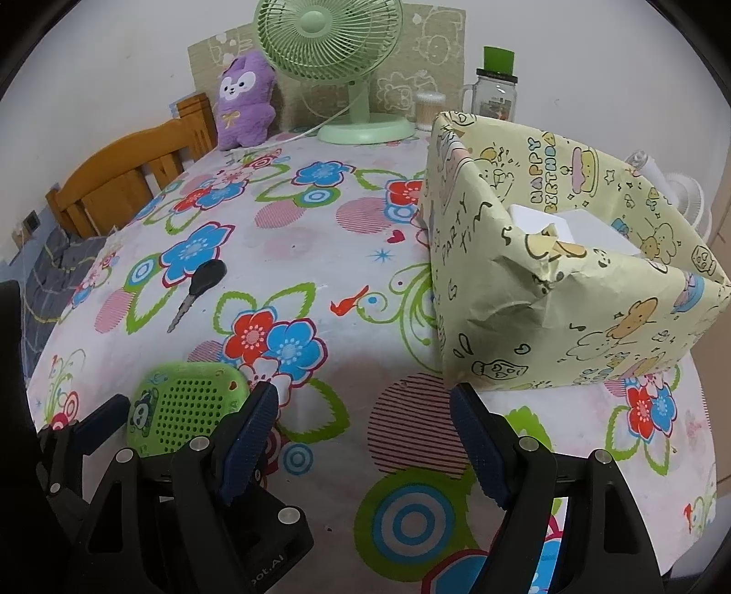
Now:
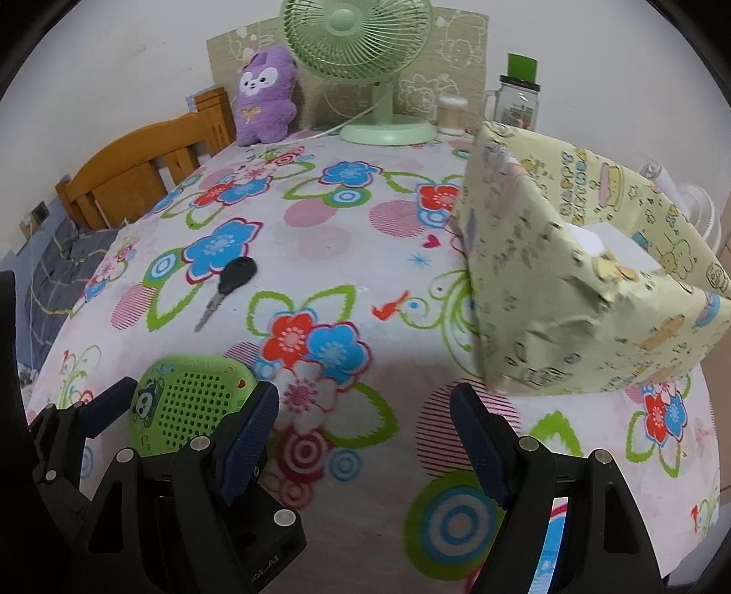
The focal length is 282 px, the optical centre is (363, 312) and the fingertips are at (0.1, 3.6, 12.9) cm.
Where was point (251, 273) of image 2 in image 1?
[220, 275]
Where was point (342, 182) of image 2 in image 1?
[314, 182]
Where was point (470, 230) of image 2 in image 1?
[431, 222]
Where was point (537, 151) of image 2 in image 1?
[500, 138]
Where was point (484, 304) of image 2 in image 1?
[437, 296]
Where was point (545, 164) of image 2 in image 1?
[510, 151]
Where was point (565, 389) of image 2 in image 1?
[530, 383]
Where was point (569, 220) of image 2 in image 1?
[536, 206]
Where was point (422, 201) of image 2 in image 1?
[391, 197]
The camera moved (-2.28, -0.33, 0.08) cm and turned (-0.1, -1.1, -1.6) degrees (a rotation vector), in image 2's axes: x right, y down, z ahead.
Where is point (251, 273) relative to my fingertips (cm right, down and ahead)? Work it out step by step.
Same point in image 1: (220, 275)
Lens distortion: too large to triangulate
Depth ≈ 20.5 cm
Right of the camera ≈ -8.7 cm
Down from the camera ≈ -3.0 cm
Offset = (right, down, depth) − fingertips = (-8.7, -3.0, 20.5) − (0.1, 3.6, 12.9) = (-8.8, -6.6, 7.6) cm
Would the fingertips close on that exact spot? no
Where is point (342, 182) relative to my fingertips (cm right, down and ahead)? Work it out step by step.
Same point in image 1: (314, 182)
Lens distortion: too large to triangulate
Depth ≈ 30.0 cm
Right of the camera ≈ -2.4 cm
Down from the camera ≈ -15.1 cm
Offset = (right, down, depth) − fingertips = (-2.4, -15.1, 30.0) − (0.1, 3.6, 12.9) = (-2.5, -18.7, 17.1) cm
Would the fingertips close on that exact spot? no
